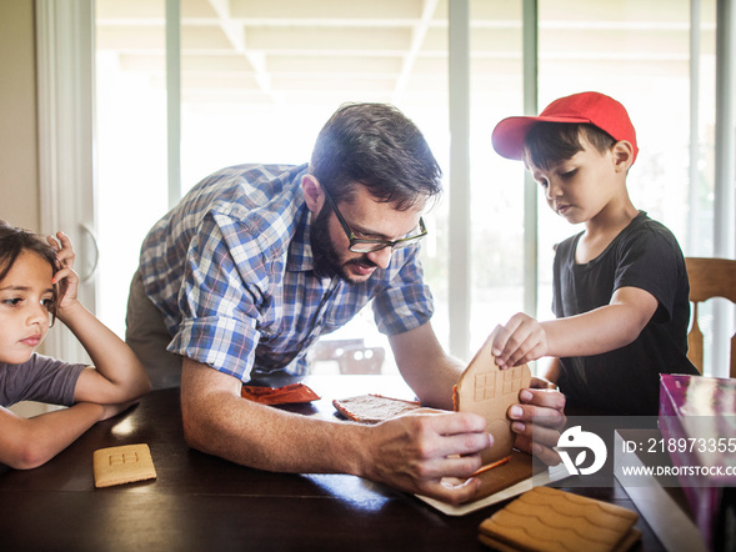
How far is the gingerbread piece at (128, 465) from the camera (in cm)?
88.0
